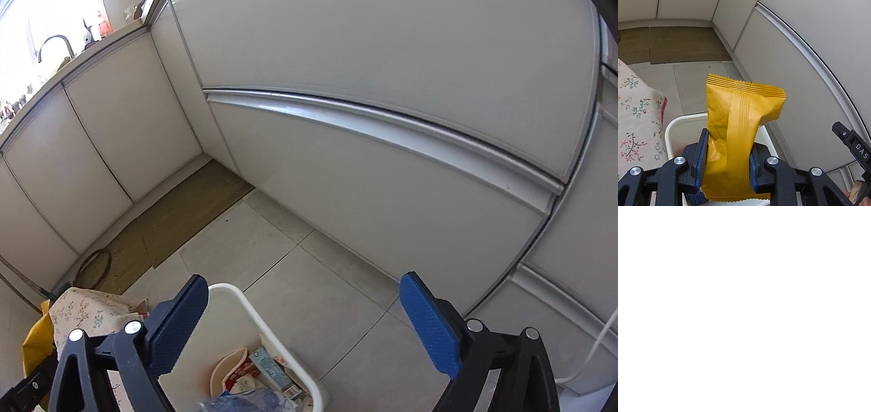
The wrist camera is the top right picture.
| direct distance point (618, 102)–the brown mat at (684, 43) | 68.8 cm. |
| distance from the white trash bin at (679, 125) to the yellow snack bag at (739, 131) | 22.0 cm. |
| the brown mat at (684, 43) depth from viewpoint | 79.4 cm. |
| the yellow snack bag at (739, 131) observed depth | 9.4 cm. |
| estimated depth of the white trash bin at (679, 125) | 27.2 cm. |
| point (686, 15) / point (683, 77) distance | 49.2 cm. |
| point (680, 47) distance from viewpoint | 76.2 cm. |
